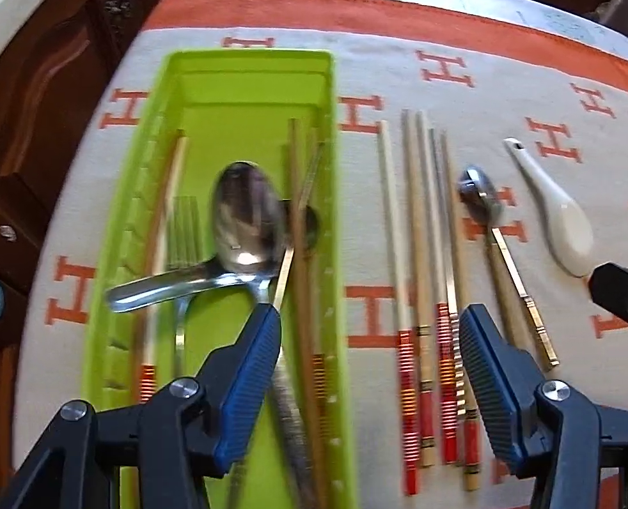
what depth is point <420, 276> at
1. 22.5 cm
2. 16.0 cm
1.

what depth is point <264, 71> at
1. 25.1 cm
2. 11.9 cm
1.

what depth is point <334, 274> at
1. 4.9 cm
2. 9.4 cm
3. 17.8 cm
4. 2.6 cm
3.

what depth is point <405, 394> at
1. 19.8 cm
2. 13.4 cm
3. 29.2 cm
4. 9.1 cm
1.

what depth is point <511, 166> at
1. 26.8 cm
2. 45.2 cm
1.

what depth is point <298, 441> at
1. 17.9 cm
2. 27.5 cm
1.

